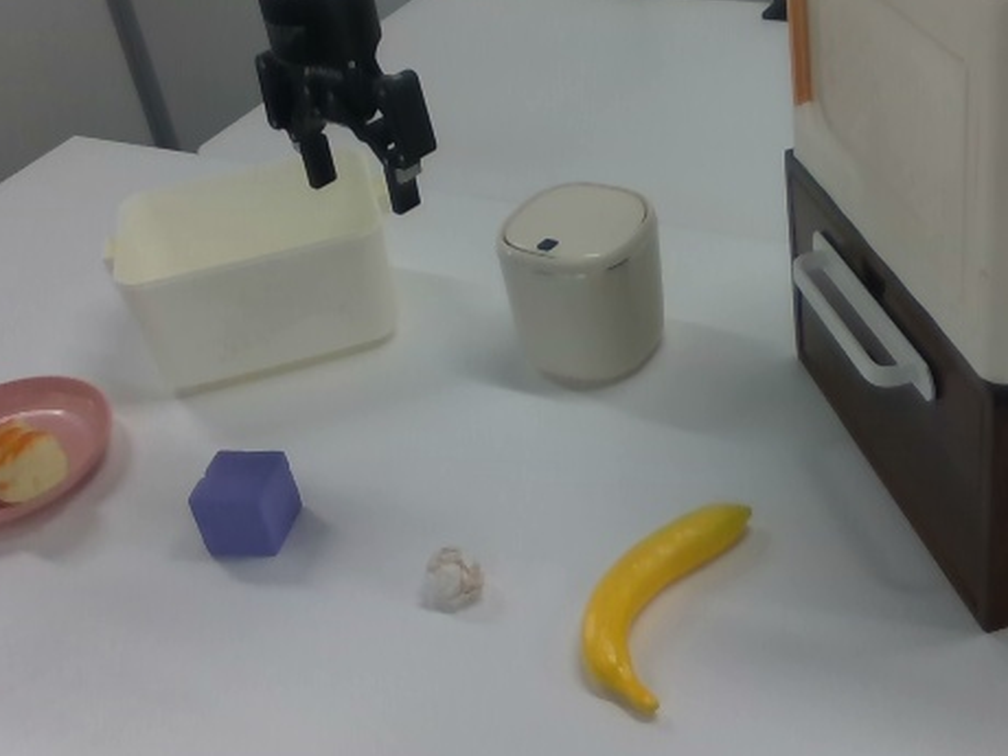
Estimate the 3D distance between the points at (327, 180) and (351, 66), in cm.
13.0
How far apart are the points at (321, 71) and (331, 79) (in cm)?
1.1
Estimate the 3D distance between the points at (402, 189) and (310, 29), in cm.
12.6
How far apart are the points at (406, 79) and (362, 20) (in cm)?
4.9
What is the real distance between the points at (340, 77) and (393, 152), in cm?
6.1
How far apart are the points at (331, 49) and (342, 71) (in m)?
0.02
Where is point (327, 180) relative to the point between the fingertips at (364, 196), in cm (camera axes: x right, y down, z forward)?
-3.2, -1.3, 2.5
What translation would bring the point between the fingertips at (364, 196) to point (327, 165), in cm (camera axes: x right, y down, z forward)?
-3.1, -2.4, 2.2
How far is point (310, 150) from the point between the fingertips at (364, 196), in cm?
5.4
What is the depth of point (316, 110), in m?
0.94
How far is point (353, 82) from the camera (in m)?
0.89
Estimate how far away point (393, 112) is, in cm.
87.9
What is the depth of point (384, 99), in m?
0.88
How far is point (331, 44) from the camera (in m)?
0.87
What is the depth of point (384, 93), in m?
0.87
